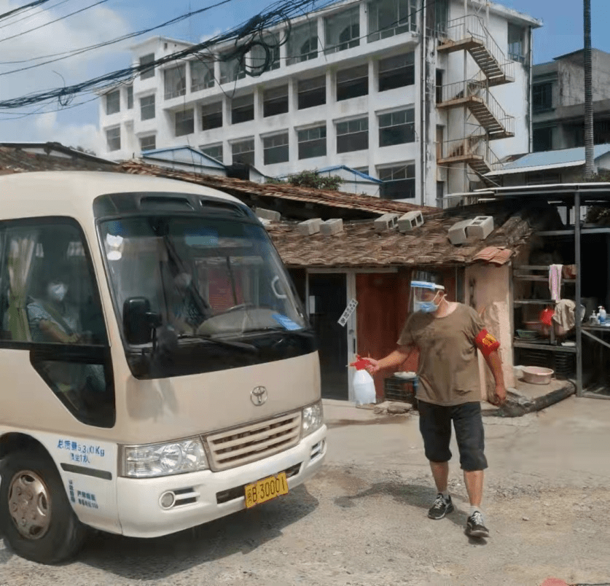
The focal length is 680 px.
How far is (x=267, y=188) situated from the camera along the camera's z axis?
1415 centimetres

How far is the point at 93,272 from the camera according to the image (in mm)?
4383

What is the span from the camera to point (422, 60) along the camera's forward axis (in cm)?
3188

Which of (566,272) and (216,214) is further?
(566,272)

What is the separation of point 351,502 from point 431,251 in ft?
15.9

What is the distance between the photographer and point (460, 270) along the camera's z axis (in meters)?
10.0

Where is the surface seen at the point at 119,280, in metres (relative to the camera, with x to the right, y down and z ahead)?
(-1.18, -0.08, 4.37)

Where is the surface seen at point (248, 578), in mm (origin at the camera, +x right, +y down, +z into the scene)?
(-375, 1881, 4512)

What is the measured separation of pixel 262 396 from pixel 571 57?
3612cm

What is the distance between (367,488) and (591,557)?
2208 mm

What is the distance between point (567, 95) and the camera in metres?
35.8

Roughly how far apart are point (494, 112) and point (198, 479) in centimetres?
3353

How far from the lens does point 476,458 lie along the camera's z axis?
5133 mm

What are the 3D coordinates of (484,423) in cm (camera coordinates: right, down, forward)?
(239, 175, 914)

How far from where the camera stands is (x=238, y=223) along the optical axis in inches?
209

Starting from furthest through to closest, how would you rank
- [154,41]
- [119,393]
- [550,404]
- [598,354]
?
[154,41] > [598,354] > [550,404] > [119,393]

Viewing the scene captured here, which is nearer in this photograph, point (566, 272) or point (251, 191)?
point (566, 272)

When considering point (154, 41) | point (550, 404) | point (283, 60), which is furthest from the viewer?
point (154, 41)

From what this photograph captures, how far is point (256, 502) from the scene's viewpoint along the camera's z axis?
4.59m

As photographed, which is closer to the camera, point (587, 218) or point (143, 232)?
point (143, 232)

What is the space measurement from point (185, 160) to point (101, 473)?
21165mm

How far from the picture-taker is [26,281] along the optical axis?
4848 millimetres

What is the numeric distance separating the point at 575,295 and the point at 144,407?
851 cm
